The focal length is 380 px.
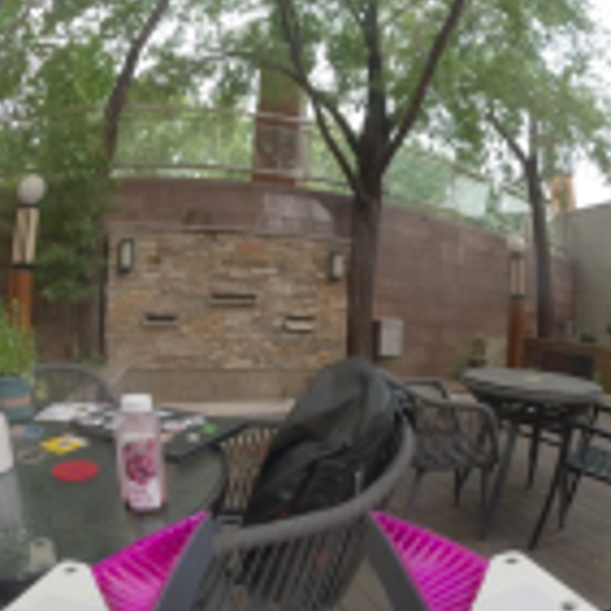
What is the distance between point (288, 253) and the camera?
154.58 inches

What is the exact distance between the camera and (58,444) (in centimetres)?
63.3

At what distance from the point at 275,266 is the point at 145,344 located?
150.3cm

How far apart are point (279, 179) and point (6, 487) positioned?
3871 mm

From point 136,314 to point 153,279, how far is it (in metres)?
0.358

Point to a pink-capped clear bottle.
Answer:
(140,452)

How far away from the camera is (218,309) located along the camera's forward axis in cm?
361.0

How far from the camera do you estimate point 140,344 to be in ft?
10.731

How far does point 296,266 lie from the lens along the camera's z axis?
3966mm

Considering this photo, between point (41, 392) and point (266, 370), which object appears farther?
point (266, 370)

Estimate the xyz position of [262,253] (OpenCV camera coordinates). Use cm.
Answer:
(-43.3, -53.5, 380.0)

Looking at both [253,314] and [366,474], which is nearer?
[366,474]

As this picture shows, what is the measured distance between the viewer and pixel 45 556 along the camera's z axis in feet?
0.884

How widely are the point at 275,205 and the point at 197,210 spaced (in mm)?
822

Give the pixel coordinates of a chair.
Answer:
[296,526]

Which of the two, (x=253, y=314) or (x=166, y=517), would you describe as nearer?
(x=166, y=517)

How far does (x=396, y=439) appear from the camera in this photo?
1.993 feet

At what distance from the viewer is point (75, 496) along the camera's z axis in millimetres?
440

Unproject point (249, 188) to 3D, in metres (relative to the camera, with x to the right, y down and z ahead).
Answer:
(-0.567, -1.225, 3.763)
